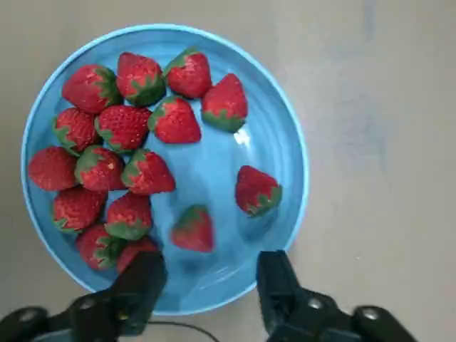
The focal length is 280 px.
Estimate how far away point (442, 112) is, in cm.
19.3
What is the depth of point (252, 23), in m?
0.193
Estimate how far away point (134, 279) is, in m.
0.110
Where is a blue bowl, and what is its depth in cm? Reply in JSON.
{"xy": [204, 281], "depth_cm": 20.6}
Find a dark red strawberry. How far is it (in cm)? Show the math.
Position in the image: (90, 89)
Edges: (67, 99), (115, 79)
Apparent span = √((115 − 67)² + (99 − 79)²) = 52 px
Actual span ≈ 3.5 cm
Distance from the camera = focal length × actual span ÷ apparent span = 280 × 3.5 ÷ 52 = 18.8 cm
